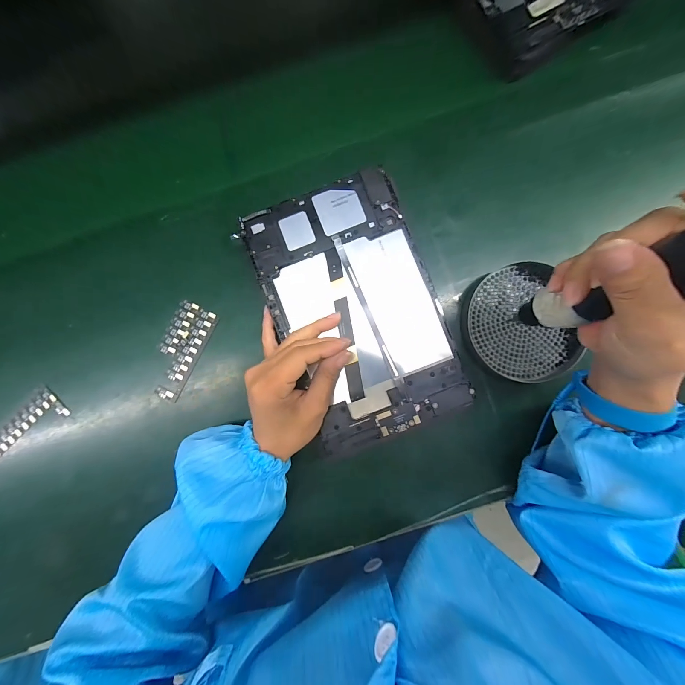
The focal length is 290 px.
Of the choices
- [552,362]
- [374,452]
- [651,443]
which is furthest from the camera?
[374,452]

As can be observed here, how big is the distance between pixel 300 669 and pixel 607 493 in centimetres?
23.6

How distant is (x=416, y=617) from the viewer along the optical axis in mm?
199

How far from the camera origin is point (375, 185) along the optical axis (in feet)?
0.89

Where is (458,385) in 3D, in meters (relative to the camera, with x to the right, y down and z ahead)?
(0.106, 0.039, 0.263)

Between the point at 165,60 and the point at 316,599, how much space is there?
3.178 ft

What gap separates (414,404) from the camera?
268 millimetres

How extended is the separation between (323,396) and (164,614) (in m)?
0.21

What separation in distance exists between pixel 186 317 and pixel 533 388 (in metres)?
0.36

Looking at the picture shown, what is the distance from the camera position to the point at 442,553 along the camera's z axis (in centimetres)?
25.8

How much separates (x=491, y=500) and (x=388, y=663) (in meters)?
0.17

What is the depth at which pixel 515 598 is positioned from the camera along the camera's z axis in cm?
22.5

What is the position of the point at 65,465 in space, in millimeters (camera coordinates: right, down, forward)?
(-287, 128, 300)

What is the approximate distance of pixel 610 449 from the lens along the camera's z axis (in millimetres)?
195

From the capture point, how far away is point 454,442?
0.31 metres

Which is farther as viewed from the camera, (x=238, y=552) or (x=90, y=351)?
(x=90, y=351)

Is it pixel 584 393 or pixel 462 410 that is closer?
pixel 584 393

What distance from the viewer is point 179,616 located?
23.1cm

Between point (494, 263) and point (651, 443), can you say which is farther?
point (494, 263)

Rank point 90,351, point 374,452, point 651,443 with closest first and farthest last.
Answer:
1. point 651,443
2. point 374,452
3. point 90,351

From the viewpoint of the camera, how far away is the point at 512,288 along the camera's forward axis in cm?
28.5

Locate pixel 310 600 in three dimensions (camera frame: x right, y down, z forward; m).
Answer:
(-0.029, 0.236, 0.265)

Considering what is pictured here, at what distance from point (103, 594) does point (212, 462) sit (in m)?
0.12
